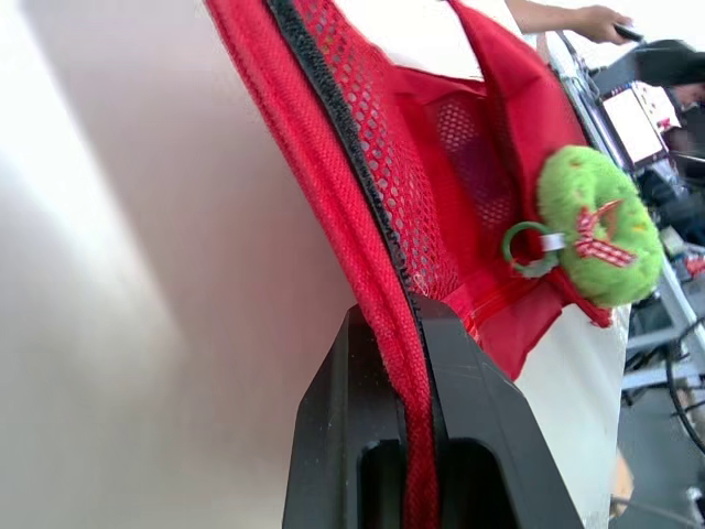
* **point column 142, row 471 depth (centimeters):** 8.4
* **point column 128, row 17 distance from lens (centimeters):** 11.9
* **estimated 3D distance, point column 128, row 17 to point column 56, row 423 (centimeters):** 10.8
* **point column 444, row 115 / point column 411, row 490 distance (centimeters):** 16.8
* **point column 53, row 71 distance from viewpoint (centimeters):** 9.9
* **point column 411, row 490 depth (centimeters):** 6.1
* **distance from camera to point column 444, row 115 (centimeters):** 19.2
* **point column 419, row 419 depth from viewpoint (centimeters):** 6.0
